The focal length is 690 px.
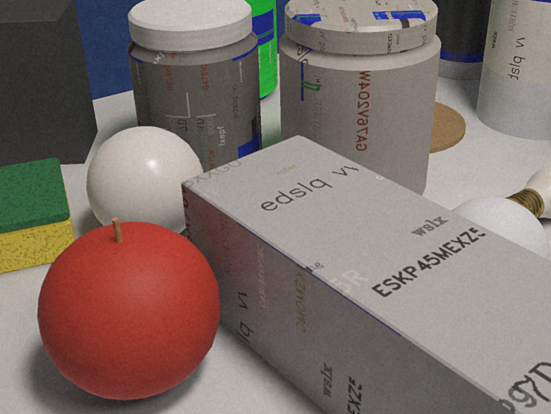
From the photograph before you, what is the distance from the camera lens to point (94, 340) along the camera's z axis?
245 mm

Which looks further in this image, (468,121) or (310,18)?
(468,121)

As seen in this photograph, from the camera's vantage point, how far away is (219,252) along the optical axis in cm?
29.6

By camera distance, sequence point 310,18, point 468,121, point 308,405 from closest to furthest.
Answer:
point 308,405 → point 310,18 → point 468,121

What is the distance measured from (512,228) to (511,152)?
0.173m

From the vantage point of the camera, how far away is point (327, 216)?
0.899 ft

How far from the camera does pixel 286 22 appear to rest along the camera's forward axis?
361mm

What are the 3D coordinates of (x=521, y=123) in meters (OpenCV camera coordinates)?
(0.165, -0.056, 0.465)

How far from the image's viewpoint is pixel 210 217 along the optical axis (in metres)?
0.291

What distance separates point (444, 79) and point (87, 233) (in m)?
0.372

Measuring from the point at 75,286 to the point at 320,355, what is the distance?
94 millimetres

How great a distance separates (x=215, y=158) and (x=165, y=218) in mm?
73

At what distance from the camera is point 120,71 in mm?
2564

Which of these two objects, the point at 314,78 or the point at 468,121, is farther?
the point at 468,121

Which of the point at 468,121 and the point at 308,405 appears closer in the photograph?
the point at 308,405

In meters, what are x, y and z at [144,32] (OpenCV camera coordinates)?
(-0.071, -0.095, 0.375)

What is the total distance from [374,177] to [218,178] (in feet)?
0.223

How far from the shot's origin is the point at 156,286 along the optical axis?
25.1 centimetres

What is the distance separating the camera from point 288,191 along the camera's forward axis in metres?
0.291

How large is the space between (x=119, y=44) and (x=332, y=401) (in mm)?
2734

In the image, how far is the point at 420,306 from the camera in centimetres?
22.7

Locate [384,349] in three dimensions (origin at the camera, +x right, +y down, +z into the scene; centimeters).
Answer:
(3.6, 4.7, 22.7)

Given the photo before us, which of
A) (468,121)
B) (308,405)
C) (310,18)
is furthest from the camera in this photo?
(468,121)
